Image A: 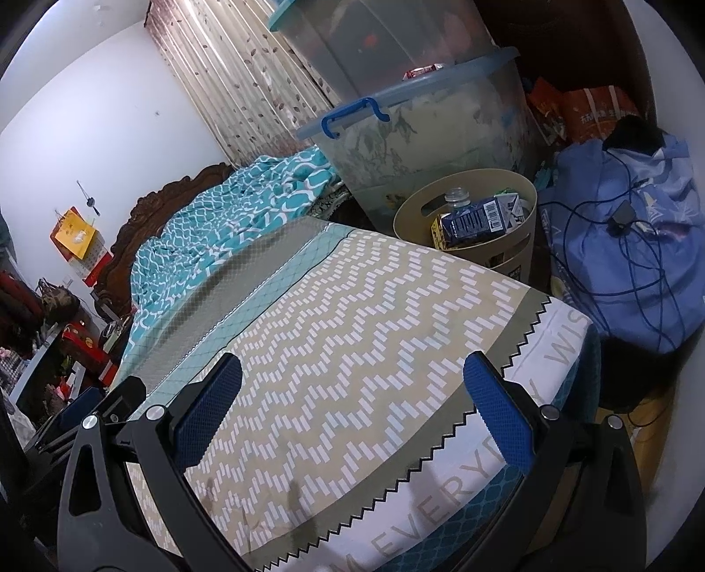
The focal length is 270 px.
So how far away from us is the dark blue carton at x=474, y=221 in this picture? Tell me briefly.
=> It's about 301 millimeters away.
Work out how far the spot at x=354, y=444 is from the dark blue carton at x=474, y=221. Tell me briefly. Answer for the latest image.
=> It's about 275 millimeters.
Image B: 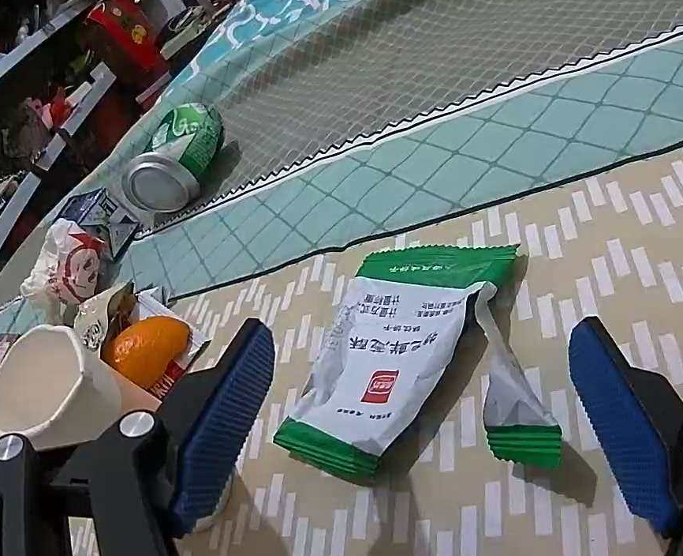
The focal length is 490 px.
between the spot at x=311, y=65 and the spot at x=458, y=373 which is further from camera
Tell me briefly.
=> The spot at x=311, y=65 is the more distant one.
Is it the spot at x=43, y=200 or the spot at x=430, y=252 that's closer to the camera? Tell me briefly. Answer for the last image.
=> The spot at x=430, y=252 sits closer.
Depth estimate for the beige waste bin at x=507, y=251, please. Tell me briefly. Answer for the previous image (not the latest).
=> 283 millimeters, roughly.
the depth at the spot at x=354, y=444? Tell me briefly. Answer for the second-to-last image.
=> 171 millimeters, roughly.
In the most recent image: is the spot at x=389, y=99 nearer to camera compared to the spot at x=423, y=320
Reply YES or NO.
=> NO
